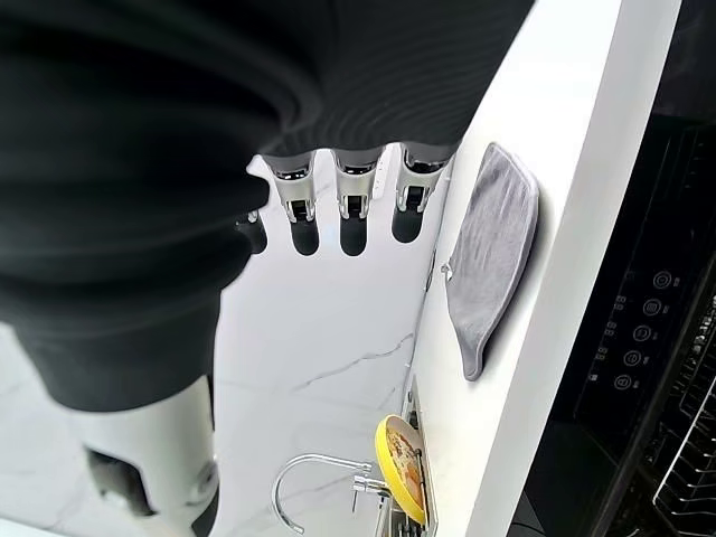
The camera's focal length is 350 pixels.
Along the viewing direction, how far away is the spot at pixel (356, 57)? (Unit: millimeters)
67 millimeters.
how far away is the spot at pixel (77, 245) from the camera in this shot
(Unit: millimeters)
52 millimeters.
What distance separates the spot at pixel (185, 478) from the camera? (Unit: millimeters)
84 millimeters.
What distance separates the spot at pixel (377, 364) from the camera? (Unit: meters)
0.916 meters.
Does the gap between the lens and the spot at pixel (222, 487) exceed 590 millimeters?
Yes.
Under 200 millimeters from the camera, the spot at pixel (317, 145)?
Yes.
